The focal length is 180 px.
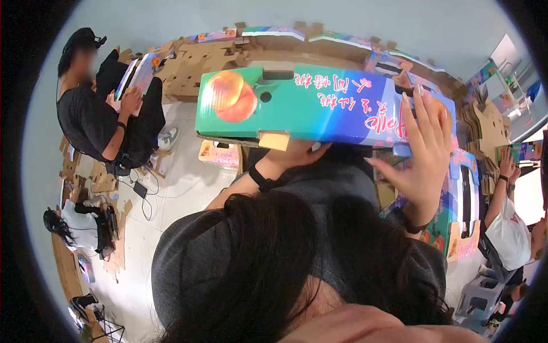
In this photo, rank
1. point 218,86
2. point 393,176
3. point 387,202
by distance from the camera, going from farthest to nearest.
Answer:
point 387,202 → point 393,176 → point 218,86

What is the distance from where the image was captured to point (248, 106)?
201 mm

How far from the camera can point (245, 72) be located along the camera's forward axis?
0.641ft

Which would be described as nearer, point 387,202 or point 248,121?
point 248,121

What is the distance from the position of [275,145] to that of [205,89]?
127mm

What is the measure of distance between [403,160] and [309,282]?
0.198m

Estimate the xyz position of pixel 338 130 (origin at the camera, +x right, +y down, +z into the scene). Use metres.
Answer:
(0.060, -0.047, 0.199)

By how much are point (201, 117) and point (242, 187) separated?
0.654 feet

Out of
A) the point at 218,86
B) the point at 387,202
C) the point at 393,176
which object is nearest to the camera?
the point at 218,86

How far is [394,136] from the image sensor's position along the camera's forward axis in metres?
0.192

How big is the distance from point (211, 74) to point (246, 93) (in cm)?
6.6

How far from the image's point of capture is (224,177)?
3.244 ft

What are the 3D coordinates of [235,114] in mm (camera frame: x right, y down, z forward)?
(-66, -69, 204)

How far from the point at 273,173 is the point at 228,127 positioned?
7.35 inches

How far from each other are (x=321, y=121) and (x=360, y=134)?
0.050 metres

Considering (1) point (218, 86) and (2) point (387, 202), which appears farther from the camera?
(2) point (387, 202)

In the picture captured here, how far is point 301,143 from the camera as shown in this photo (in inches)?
14.00

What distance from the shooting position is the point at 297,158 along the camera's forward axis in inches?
14.44

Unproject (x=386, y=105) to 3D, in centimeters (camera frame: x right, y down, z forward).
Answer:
(12.6, -8.1, 18.7)

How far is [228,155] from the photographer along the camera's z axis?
31.93 inches

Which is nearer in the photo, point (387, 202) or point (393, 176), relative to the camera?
point (393, 176)

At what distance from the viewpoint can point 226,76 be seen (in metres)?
0.199

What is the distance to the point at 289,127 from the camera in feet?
0.661
